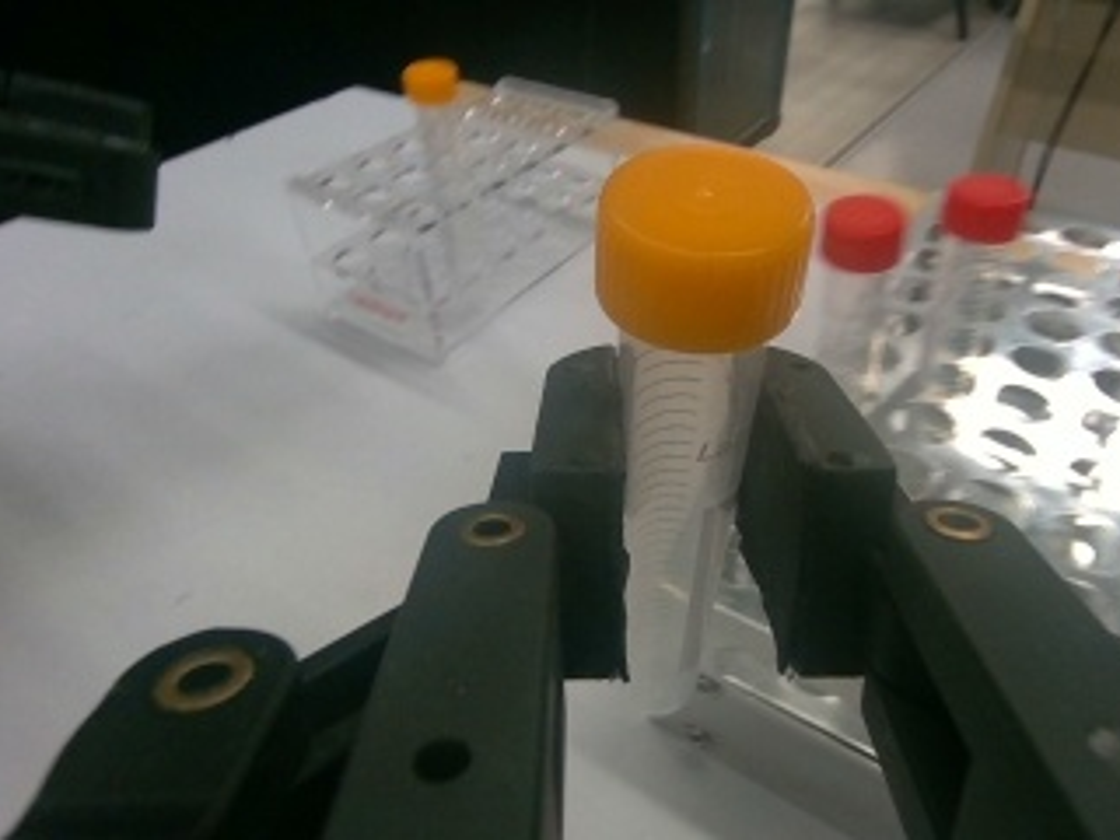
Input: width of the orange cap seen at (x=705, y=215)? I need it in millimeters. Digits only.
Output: 18
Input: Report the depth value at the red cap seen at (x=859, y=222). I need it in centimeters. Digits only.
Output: 18.4
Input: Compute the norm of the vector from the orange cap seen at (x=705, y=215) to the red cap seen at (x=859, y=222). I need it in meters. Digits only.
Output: 0.133
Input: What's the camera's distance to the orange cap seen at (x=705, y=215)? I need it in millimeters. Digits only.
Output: 64
